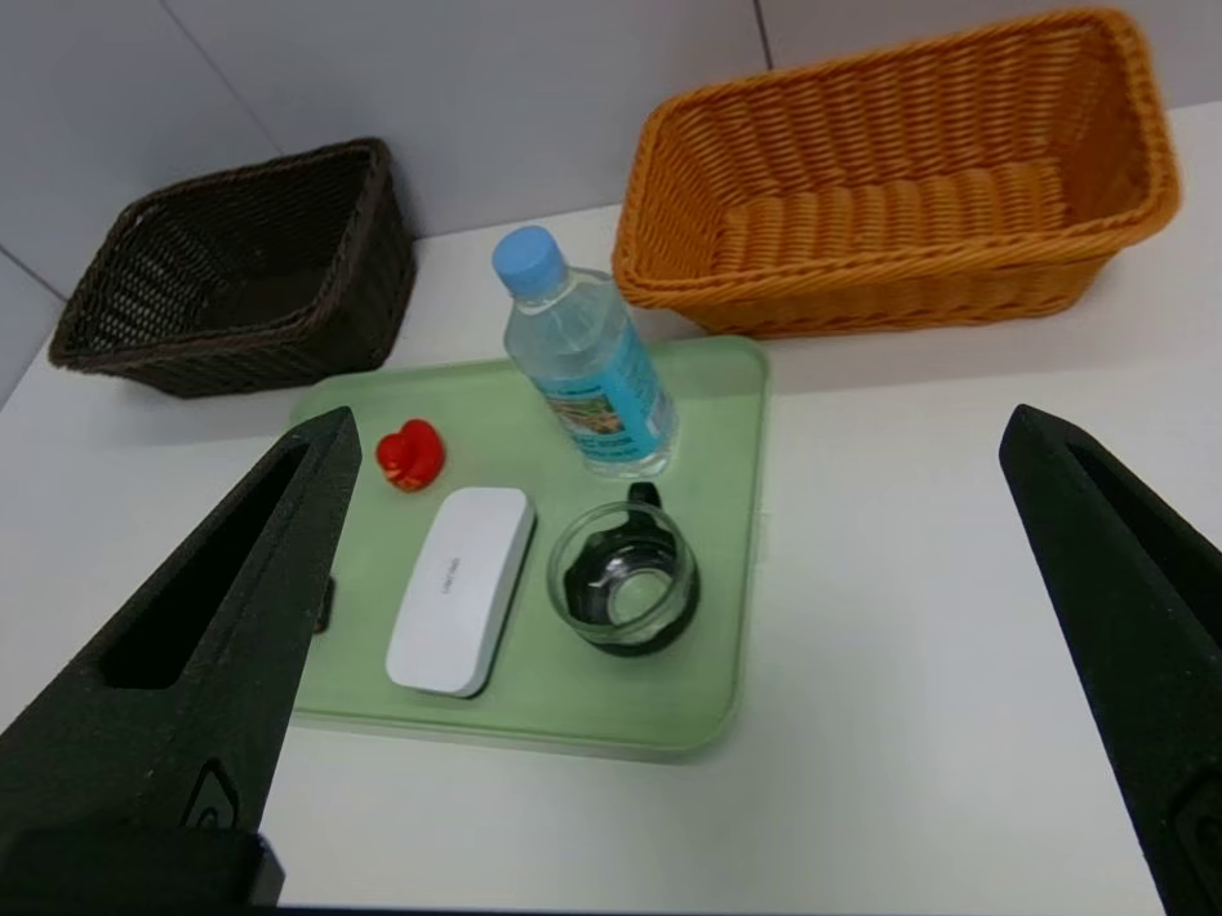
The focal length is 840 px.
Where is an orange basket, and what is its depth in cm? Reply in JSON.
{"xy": [911, 185], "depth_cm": 55.9}
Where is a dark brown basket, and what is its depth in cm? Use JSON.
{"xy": [240, 298], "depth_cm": 77.7}
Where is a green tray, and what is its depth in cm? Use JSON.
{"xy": [641, 707], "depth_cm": 43.6}
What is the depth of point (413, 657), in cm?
47.0
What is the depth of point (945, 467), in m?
0.45
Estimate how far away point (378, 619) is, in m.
0.53
